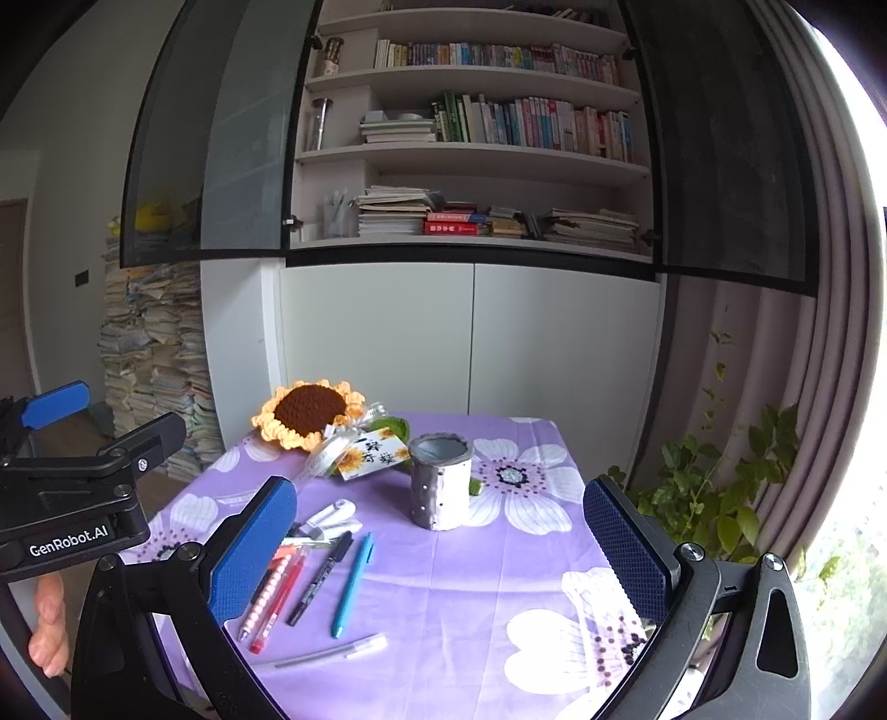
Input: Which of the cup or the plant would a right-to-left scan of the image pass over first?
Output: the plant
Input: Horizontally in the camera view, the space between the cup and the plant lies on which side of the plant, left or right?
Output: left
